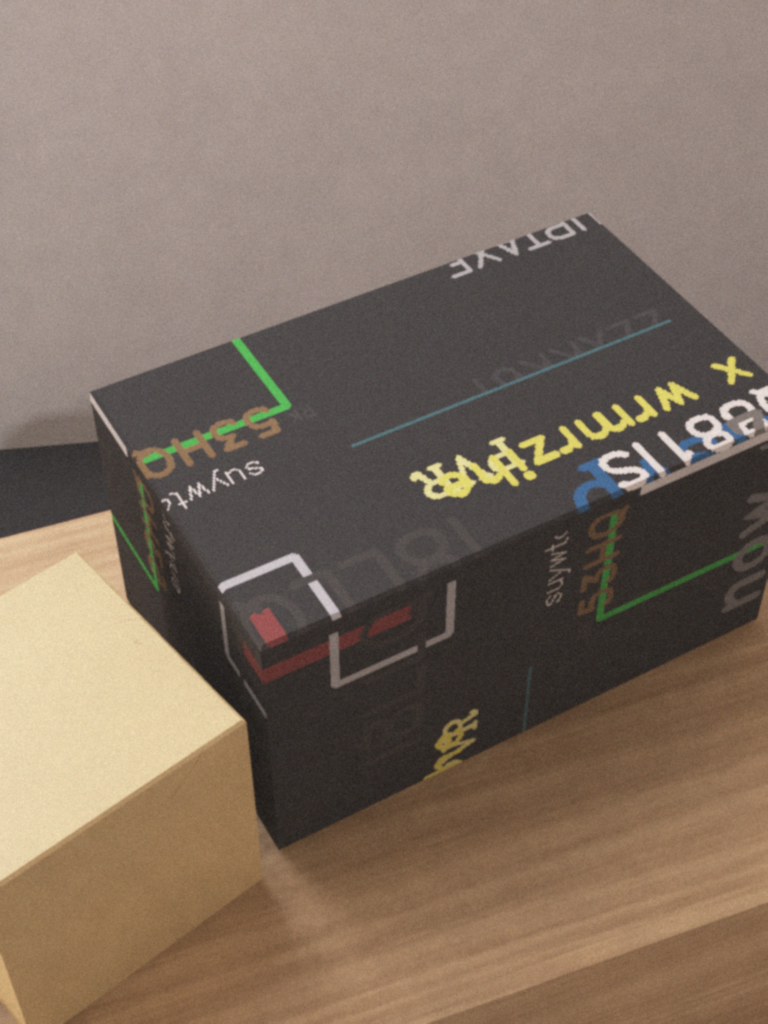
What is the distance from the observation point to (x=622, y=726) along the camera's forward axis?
35.8cm

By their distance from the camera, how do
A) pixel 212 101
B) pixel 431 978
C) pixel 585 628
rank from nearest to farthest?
pixel 431 978
pixel 585 628
pixel 212 101

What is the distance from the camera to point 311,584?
0.976 ft

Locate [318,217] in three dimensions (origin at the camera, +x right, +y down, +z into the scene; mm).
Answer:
(-32, -144, 783)

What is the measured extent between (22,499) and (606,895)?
22.46 inches

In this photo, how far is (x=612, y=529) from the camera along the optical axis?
0.321 meters

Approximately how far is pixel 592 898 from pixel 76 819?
112mm

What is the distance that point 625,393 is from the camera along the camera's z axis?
1.094ft

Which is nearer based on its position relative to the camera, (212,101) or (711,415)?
(711,415)

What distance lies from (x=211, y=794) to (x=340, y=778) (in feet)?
0.128

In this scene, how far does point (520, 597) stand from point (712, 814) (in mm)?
68

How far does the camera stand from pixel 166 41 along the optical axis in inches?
27.77

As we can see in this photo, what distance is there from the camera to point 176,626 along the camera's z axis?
34.4 cm

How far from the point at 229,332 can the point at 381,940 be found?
543 millimetres

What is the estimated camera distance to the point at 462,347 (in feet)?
1.127

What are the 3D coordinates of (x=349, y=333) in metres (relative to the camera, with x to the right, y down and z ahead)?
(-0.007, -0.039, 0.347)

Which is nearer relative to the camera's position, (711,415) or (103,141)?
(711,415)

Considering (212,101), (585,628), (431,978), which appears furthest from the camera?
(212,101)

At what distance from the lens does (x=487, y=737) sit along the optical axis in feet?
1.147

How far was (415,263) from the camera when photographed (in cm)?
81.1

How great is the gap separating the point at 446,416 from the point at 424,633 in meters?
0.047

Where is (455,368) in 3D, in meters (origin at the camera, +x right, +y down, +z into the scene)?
(0.015, -0.030, 0.339)

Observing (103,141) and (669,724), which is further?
(103,141)
